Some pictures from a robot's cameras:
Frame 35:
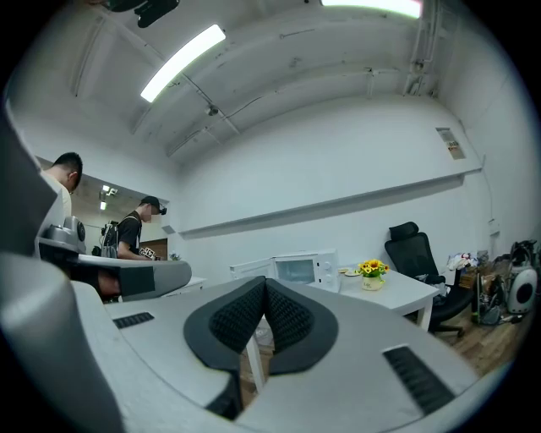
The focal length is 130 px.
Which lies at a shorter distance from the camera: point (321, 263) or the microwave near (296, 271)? point (321, 263)
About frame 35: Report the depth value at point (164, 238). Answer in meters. 2.49
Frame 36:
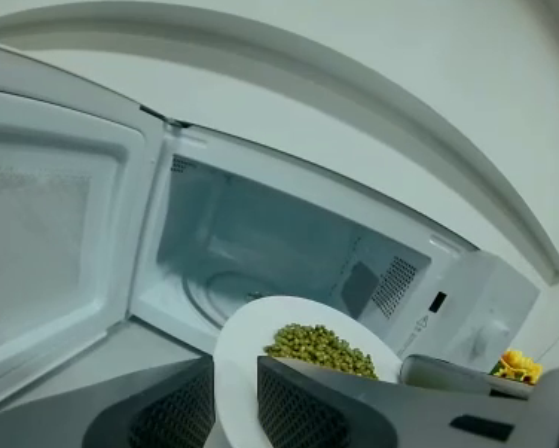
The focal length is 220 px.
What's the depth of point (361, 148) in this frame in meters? 0.19
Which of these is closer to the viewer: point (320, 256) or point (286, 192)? point (286, 192)
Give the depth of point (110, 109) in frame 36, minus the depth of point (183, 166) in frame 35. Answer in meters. -2.49
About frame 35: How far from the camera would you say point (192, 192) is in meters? 2.26
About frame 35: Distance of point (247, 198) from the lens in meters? 1.71
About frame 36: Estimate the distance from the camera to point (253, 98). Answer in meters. 0.19
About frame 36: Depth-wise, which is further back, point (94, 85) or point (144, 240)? point (144, 240)
